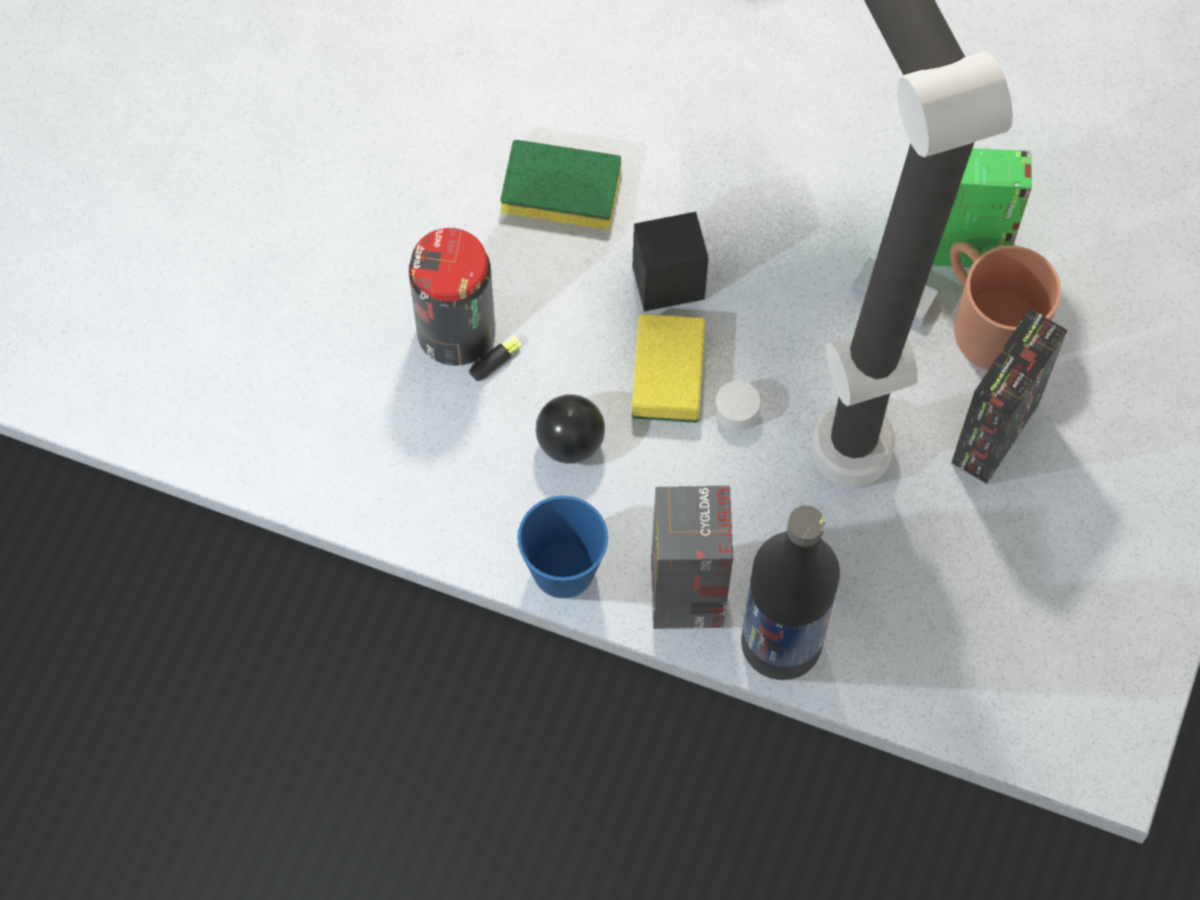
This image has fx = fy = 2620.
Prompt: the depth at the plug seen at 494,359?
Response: Maybe 2.53 meters.

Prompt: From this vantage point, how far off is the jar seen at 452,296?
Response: It's 2.41 meters away.

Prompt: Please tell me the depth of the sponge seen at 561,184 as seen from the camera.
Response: Depth: 2.59 meters.

